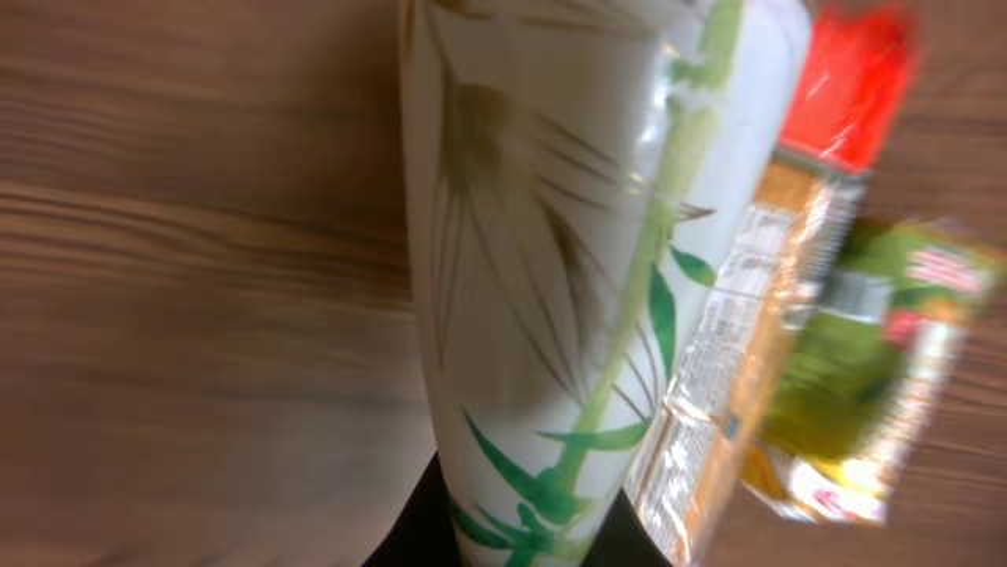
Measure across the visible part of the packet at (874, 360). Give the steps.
Physical size: about 13.3 cm
Edges: (799, 519), (939, 225)
Size in the image = sqrt((939 - 799)^2 + (519 - 225)^2) = 326 px
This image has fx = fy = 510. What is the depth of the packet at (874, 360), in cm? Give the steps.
Depth = focal length * physical size / size in the image = 510 * 13.3 / 326 = 20.8 cm
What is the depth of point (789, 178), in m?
0.181
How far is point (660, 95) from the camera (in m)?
0.067
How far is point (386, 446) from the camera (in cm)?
23.9
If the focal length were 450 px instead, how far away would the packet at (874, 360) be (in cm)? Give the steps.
Depth = focal length * physical size / size in the image = 450 * 13.3 / 326 = 18.4 cm
